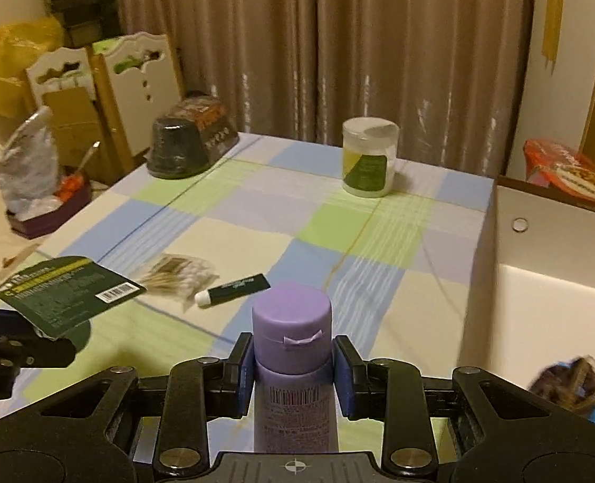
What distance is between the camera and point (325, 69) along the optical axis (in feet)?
4.831

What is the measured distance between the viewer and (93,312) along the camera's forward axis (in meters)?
0.225

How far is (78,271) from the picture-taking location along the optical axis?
271mm

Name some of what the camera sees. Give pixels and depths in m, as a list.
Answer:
- green label (370, 165): 0.547 m
- black domed container (185, 144): 0.625 m
- dark lip balm stick (233, 291): 0.421 m
- purple tube (294, 360): 0.111 m
- red noodle cup (570, 170): 0.462 m
- brown box (576, 307): 0.378 m

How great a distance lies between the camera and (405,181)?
2.025 feet

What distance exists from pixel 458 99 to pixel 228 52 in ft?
3.239

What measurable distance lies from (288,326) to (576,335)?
0.400 meters

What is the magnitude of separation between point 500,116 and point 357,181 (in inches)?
41.26

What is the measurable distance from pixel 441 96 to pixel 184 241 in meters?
1.242

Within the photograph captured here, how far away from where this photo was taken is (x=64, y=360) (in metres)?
0.200

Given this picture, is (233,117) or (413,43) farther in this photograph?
(233,117)

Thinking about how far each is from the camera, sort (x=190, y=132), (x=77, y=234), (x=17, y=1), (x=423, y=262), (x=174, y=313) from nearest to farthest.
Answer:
(x=174, y=313), (x=423, y=262), (x=77, y=234), (x=190, y=132), (x=17, y=1)

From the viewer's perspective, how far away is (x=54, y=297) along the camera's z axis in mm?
231

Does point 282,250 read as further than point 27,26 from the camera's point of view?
No

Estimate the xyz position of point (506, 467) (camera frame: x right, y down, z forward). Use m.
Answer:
(0.034, 0.037, 0.050)

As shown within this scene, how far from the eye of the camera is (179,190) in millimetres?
615

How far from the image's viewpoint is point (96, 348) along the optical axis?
1.189ft

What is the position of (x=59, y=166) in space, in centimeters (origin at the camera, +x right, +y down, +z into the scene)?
(-79.7, -25.7, 113.8)
